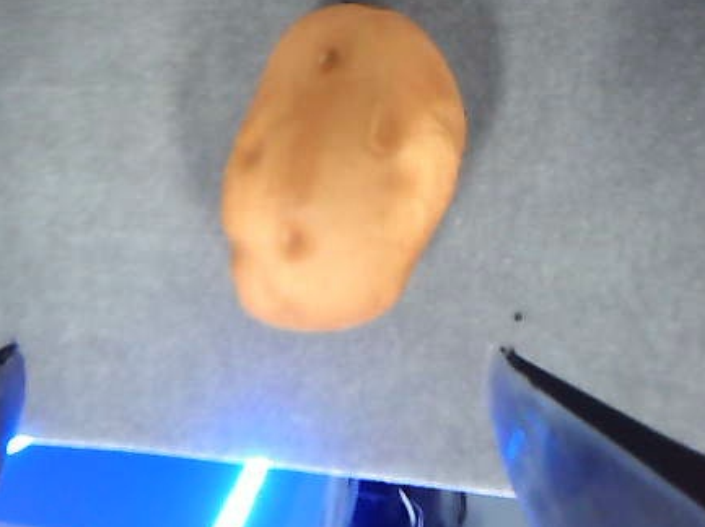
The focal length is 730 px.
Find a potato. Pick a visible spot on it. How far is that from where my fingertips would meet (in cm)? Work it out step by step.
Where the fingertips would meet: at (266, 363), depth ≈ 13.4 cm
Potato: at (342, 166), depth ≈ 18.5 cm
Forward = object depth - fingertip depth = 18.5 - 13.4 = 5.1 cm
Right of the fingertips ≈ 1.9 cm
Down from the fingertips ≈ -4.0 cm
Total distance = √(forward² + right² + down²) = √(5.1² + 1.9² + (-4.0)²) = 6.8 cm
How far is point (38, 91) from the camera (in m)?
0.265
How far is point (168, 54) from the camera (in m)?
0.251
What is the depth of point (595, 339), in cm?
23.4
